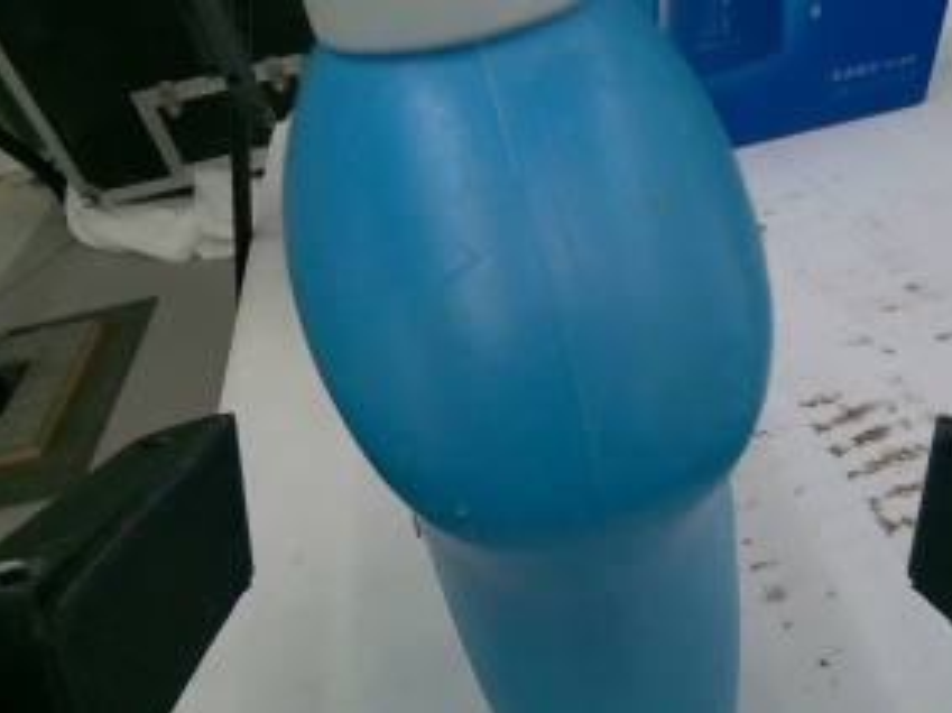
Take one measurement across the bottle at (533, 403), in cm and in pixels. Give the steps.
Actual span ≈ 4.2 cm
Edges: (338, 403), (761, 403)
Apparent span = 761 - 338 = 423 px
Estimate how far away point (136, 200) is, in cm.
195.8
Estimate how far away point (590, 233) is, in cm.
6.4
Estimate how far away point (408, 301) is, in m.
0.067
